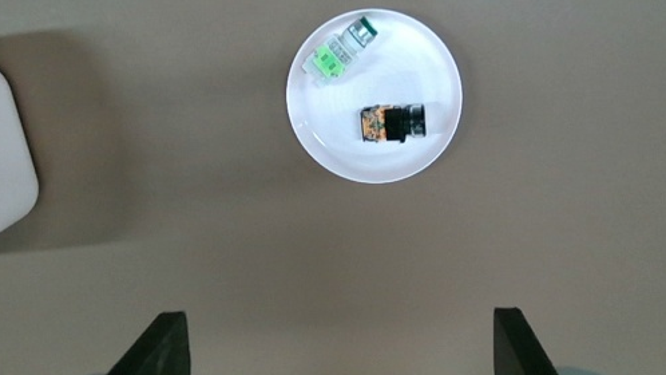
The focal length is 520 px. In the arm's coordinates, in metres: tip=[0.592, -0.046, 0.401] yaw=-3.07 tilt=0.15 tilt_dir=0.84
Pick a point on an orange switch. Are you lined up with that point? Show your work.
Orange switch: pixel (393, 123)
Where the gripper would land: (400, 106)
Gap right in the image ≈ -0.007 m
Gap up in the image ≈ -0.017 m
Image right, in the arm's axes = (cos(yaw), sin(yaw)) = (cos(-3.07), sin(-3.07)) = (-0.997, -0.072)
Image up, in the arm's axes = (-sin(yaw), cos(yaw)) = (0.072, -0.997)
Move = gap right × image right + gap up × image up = -0.007 × (-0.997, -0.072) + (-0.017) × (0.072, -0.997) = (0.006, 0.017) m
Goal = tip + move = (0.592, -0.046) + (0.006, 0.017) = (0.598, -0.029) m
Distance to move = √(0.006² + 0.017²) = 0.018 m
Lined up (within 0.02 m)? 0.018 < 0.02, so yes
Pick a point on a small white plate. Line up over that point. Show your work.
Small white plate: pixel (344, 150)
Where the gripper would land: (400, 106)
Gap right in the image ≈ -0.063 m
Gap up in the image ≈ -0.052 m
Image right, in the arm's axes = (cos(yaw), sin(yaw)) = (cos(-3.07), sin(-3.07)) = (-0.997, -0.072)
Image up, in the arm's axes = (-sin(yaw), cos(yaw)) = (0.072, -0.997)
Move = gap right × image right + gap up × image up = -0.063 × (-0.997, -0.072) + (-0.052) × (0.072, -0.997) = (0.059, 0.056) m
Goal = tip + move = (0.592, -0.046) + (0.059, 0.056) = (0.651, 0.010) m
Distance to move = √(0.059² + 0.056²) = 0.081 m
Already lined up (within 0.02 m)? 0.081 ≥ 0.02, so no
